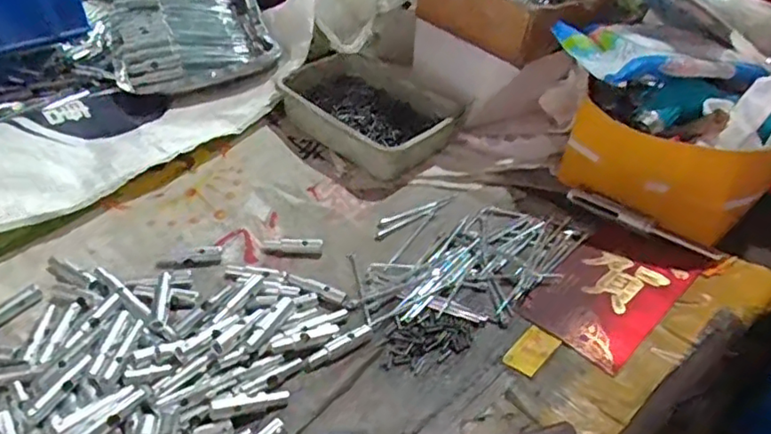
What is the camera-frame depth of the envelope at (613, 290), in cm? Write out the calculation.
Edge pixels: (666, 244), (575, 351)
Physical span across the line of sight ≈ 11.2 cm
Span in pixels = √((666 − 575)² + (351 − 244)²) = 140 px
Focal length ≈ 610 px
Distance = focal length × physical span ÷ span in pixels = 610 × 11.2 ÷ 140 = 48.8 cm
